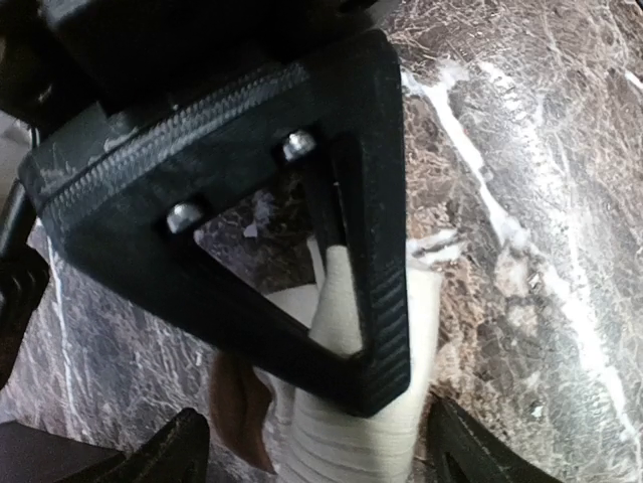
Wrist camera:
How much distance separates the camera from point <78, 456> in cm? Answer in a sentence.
The camera sees point <78, 456> at a depth of 14.3 cm.
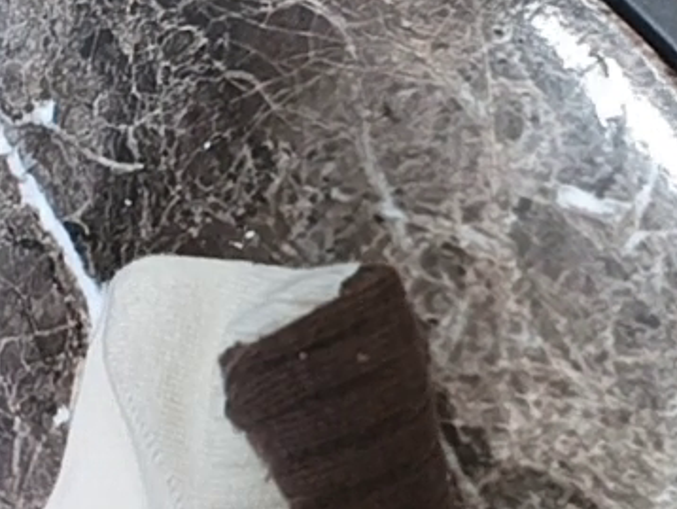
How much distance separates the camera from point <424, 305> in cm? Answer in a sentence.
The camera sees point <424, 305> at a depth of 10.5 cm.
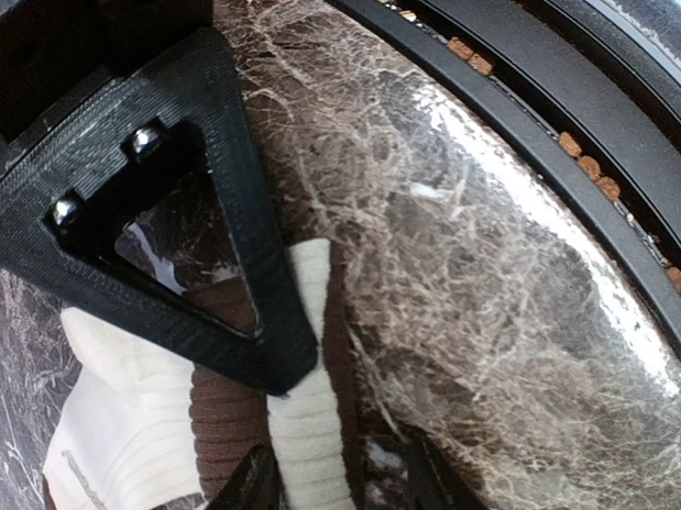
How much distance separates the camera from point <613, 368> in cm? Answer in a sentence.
The camera sees point <613, 368> at a depth of 8.1 cm.
